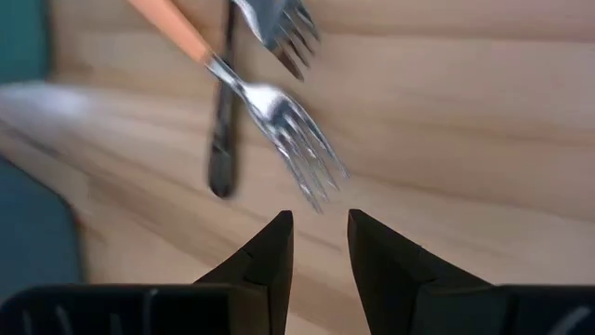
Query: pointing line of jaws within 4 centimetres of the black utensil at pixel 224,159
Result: no
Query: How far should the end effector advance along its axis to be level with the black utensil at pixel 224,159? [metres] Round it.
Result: 0.07 metres
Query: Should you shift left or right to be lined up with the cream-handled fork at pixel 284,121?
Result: left
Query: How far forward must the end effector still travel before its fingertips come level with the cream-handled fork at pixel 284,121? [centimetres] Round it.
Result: 5 centimetres
